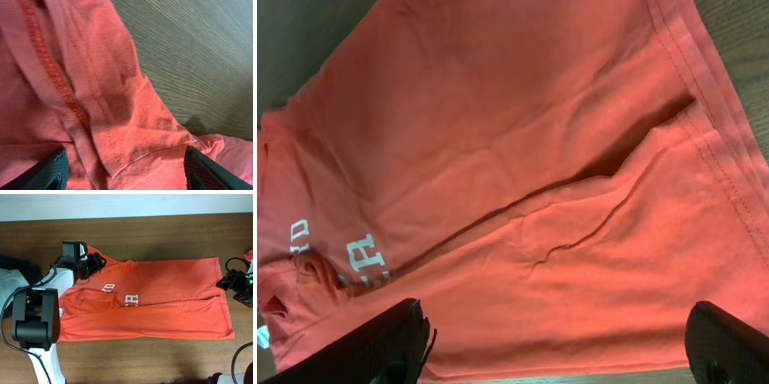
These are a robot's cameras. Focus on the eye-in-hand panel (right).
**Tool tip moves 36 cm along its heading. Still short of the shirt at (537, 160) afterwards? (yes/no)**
no

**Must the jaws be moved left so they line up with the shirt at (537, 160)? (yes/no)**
yes

